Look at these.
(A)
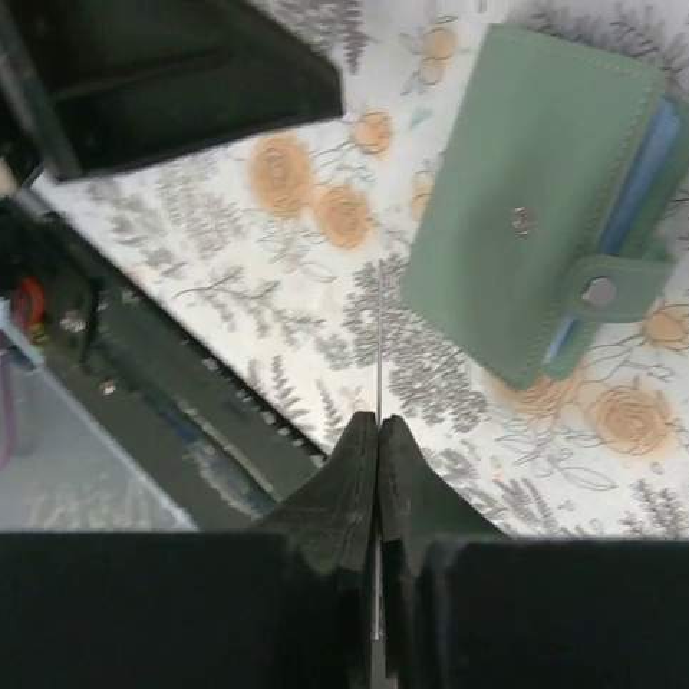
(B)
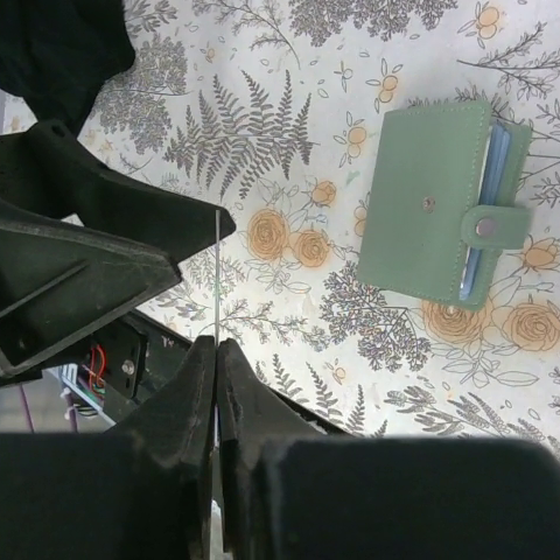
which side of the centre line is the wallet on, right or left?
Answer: Right
